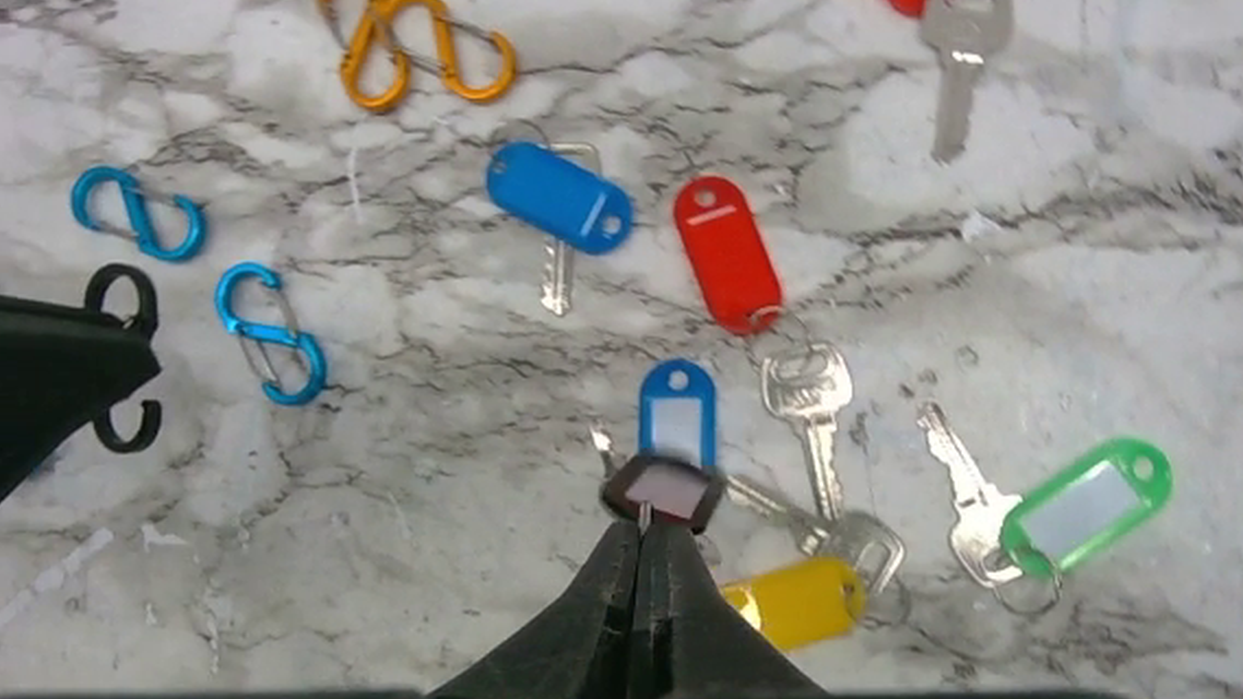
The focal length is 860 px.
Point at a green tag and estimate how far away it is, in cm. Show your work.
Position in the image: (1115, 486)
Opposite edges: (1009, 558), (1164, 455)
Span in pixels = √((1164 - 1009)² + (558 - 455)²) = 186 px
Real span ≈ 4.9 cm
Distance = focal length · real span / span in pixels = 860 · 4.9 / 186 = 22.7 cm
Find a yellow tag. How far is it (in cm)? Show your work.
Position in the image: (805, 603)
Opposite edges: (786, 568), (809, 644)
Span in pixels = √((809 - 786)² + (644 - 568)²) = 79 px
Real span ≈ 2.2 cm
Distance = focal length · real span / span in pixels = 860 · 2.2 / 79 = 23.9 cm
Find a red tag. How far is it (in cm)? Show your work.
Position in the image: (717, 228)
Opposite edges: (698, 177), (757, 330)
Span in pixels = √((757 - 698)² + (330 - 177)²) = 164 px
Real span ≈ 4.9 cm
Distance = focal length · real span / span in pixels = 860 · 4.9 / 164 = 25.7 cm
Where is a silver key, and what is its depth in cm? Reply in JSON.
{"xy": [971, 25], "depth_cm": 24.3}
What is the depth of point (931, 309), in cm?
24.2
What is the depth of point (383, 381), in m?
0.271
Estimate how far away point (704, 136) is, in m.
0.256
